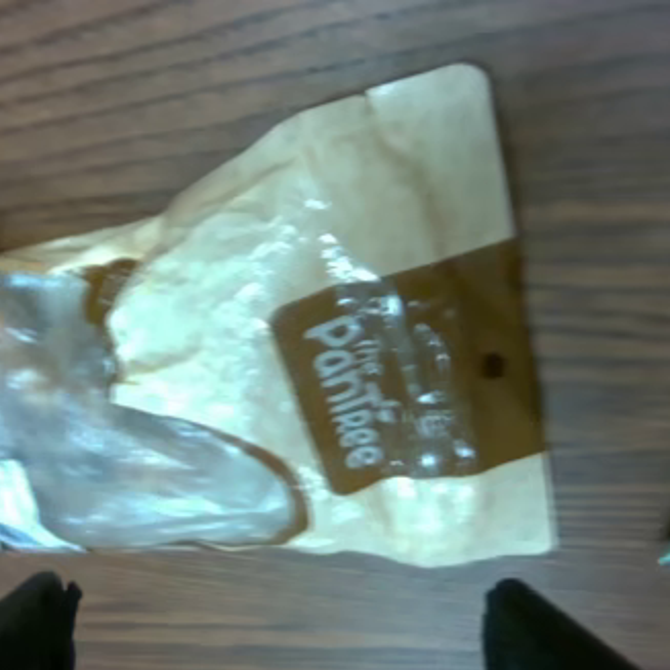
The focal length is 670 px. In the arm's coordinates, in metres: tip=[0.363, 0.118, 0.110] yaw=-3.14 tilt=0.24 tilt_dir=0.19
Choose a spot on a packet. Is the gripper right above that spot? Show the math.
Packet: at (228, 371)
Where the gripper would land: (376, 342)
Gap right in the picture ≈ -0.037 m
Gap up in the picture ≈ -0.009 m
Picture right, in the arm's axes = (cos(yaw), sin(yaw)) = (cos(-3.14), sin(-3.14)) = (-1.000, -0.002)
Picture up, in the arm's axes = (-sin(yaw), cos(yaw)) = (0.002, -1.000)
Move = gap right · picture right + gap up · picture up = -0.037 · (-1.000, -0.002) + (-0.009) · (0.002, -1.000) = (0.037, 0.009) m
New position = tip + move = (0.363, 0.118) + (0.037, 0.009) = (0.400, 0.127) m
Length of the move = √(0.037² + 0.009²) = 0.038 m
Lined up (within 0.02 m)? 0.038 ≥ 0.02, so no
